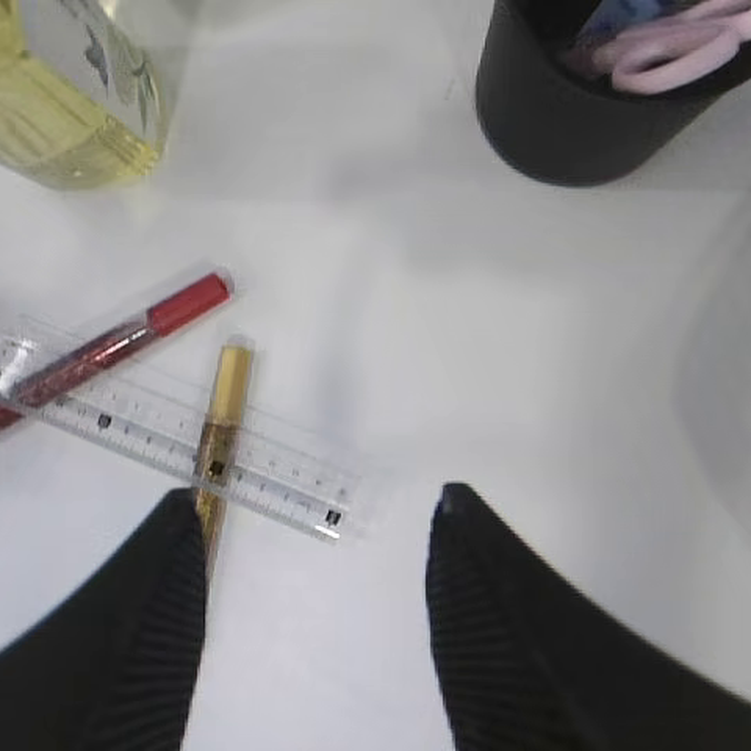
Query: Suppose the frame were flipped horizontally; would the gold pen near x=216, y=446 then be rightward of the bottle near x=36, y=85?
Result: no
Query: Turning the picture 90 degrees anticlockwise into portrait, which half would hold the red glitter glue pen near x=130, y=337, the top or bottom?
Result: bottom
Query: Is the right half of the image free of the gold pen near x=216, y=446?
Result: yes
